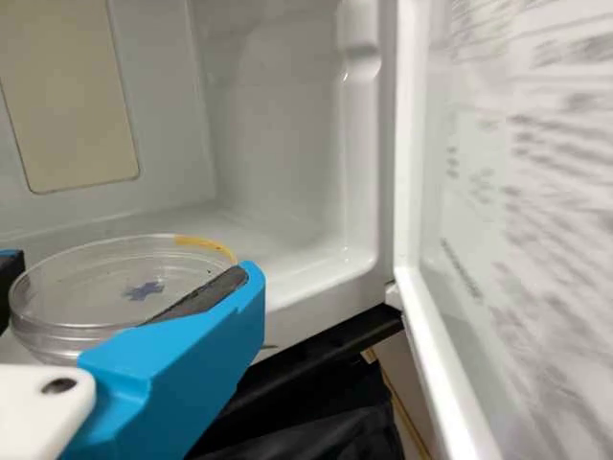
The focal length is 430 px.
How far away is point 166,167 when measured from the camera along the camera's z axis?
0.47 m

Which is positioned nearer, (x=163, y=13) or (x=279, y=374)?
(x=279, y=374)

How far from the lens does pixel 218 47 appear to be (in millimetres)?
426

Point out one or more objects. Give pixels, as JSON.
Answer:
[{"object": "clear petri dish", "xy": [71, 282]}, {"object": "incubator floor", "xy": [288, 249]}]

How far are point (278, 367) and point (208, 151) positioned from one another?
0.936ft

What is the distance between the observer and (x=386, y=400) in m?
0.31

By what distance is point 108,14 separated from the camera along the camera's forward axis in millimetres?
395

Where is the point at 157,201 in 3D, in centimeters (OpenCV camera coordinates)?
(-16.3, -3.0, 47.5)

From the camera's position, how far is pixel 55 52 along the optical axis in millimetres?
378

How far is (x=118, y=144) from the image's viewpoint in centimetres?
43.2

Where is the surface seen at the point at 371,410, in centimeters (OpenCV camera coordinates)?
(4.4, 12.4, 29.6)

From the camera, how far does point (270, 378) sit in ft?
0.91

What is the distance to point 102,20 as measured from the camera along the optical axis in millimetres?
393

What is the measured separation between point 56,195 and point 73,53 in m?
0.13

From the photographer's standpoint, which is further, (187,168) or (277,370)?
(187,168)

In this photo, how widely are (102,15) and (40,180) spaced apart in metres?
0.16

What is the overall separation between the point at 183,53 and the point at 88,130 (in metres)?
0.12

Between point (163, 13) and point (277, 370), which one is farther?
point (163, 13)
